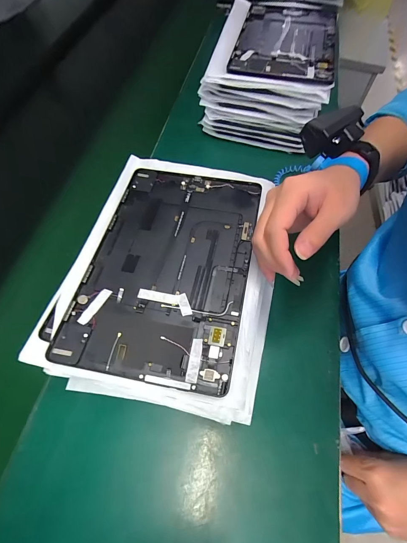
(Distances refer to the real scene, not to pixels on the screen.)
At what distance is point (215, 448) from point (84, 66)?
1.167m

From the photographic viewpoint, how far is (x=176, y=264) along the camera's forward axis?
0.296 m

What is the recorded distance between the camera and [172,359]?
9.47 inches

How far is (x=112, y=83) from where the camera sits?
1.139m

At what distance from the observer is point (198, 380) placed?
8.97 inches

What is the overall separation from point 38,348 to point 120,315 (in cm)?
8.0

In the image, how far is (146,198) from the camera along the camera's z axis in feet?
1.142

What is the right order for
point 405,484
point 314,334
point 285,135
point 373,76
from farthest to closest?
point 373,76
point 285,135
point 314,334
point 405,484

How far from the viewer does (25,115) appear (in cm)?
91.7

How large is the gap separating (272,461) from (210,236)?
0.255 metres

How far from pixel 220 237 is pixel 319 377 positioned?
207mm

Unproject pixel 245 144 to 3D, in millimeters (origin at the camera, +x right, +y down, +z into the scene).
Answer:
(81, -238, 521)

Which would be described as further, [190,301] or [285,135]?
[285,135]

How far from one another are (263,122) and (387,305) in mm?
382

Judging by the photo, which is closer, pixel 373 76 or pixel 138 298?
pixel 138 298

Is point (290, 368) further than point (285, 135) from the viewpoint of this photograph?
No

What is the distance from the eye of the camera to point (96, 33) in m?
0.908

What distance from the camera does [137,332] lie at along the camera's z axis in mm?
255

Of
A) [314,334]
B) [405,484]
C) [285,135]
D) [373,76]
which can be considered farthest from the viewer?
[373,76]

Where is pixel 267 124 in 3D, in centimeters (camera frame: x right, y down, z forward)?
(11.5, -26.0, 49.0)

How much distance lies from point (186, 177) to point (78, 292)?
0.194 m

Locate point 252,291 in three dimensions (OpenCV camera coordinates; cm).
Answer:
(5.2, 2.2, 27.9)

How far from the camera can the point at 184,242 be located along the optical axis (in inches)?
12.18
